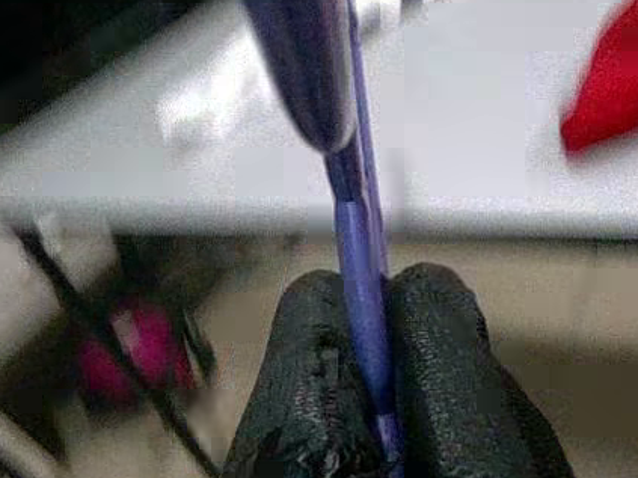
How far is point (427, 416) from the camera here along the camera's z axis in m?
0.062

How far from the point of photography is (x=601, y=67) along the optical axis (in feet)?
1.023

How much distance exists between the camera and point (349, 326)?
0.075 m

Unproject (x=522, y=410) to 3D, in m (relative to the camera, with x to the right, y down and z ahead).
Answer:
(0.022, 0.018, 0.064)

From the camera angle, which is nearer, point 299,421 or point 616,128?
point 299,421

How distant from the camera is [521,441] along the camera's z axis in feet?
0.194

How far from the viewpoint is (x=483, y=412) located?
0.061m

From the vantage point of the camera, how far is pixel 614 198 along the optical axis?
10.56 inches

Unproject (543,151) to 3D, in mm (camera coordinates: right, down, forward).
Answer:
(119, -46, 322)

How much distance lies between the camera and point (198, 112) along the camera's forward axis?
55.1cm

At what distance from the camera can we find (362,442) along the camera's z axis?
0.199 ft

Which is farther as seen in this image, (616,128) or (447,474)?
(616,128)

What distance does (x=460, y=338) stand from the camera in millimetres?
72

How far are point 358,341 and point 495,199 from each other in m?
0.243

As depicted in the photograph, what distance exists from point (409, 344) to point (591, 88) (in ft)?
0.913

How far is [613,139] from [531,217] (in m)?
0.065

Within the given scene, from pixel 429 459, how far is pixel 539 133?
311 mm

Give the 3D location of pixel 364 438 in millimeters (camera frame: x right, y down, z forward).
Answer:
(5, 20, 61)

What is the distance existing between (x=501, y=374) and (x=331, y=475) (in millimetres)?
24
